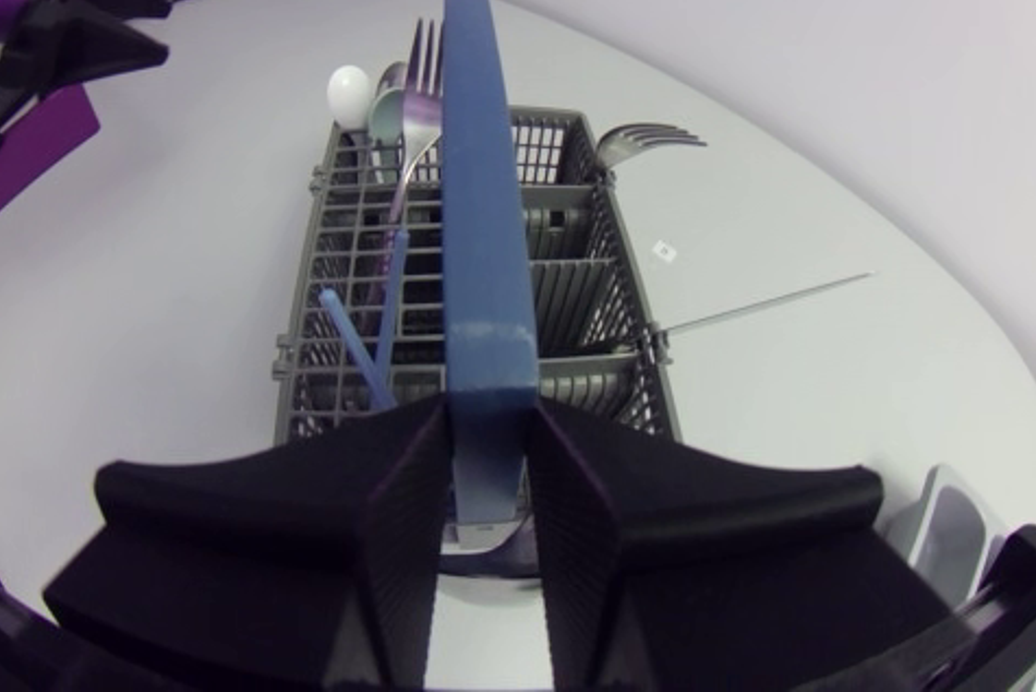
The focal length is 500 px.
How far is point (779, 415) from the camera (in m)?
0.302
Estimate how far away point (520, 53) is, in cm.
55.7
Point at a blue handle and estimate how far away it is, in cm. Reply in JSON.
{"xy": [483, 234], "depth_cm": 10.8}
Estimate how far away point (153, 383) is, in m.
0.284
